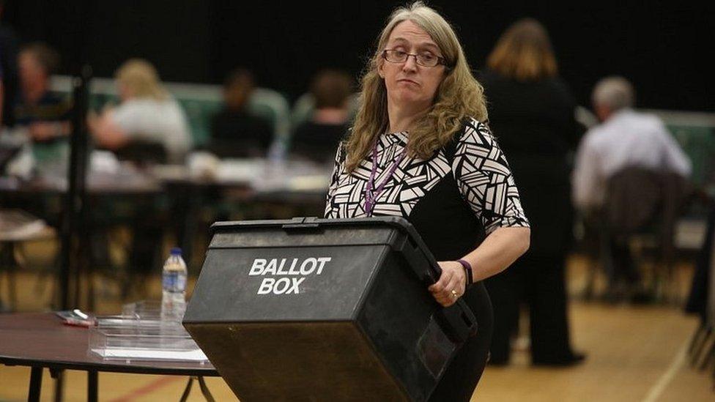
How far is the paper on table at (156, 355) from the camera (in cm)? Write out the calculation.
Opposite edges: (98, 355), (205, 355)
Physical size ≈ 25.5 cm
Size in pixels = 205 − 98 = 107 px
Focal length ≈ 2690 px
Depth = focal length × physical size / size in pixels = 2690 × 25.5 / 107 = 641.1 cm
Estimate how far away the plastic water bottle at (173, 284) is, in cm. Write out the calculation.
Opposite edges: (175, 248), (172, 321)
Physical size ≈ 20.8 cm
Size in pixels = √((175 − 172)² + (321 − 248)²) = 73 px
Depth = focal length × physical size / size in pixels = 2690 × 20.8 / 73 = 766.5 cm
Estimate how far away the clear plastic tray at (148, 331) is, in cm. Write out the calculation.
Opposite edges: (89, 346), (201, 349)
Physical size ≈ 27.6 cm
Size in pixels = √((201 − 89)² + (349 − 346)²) = 112 px
Depth = focal length × physical size / size in pixels = 2690 × 27.6 / 112 = 662.9 cm
